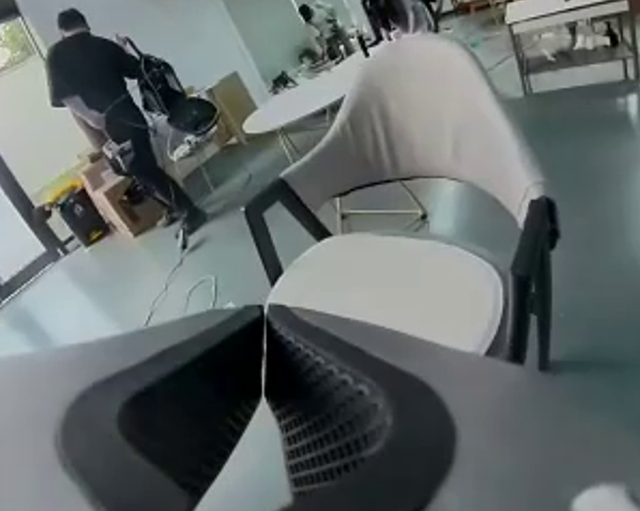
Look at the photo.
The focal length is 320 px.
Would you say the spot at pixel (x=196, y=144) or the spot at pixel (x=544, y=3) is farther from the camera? The spot at pixel (x=196, y=144)
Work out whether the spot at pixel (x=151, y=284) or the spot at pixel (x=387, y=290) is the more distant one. The spot at pixel (x=151, y=284)
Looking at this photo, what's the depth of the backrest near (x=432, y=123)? About 0.54 metres
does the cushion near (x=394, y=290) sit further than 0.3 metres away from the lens Yes
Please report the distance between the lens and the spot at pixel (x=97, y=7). About 2.19 metres
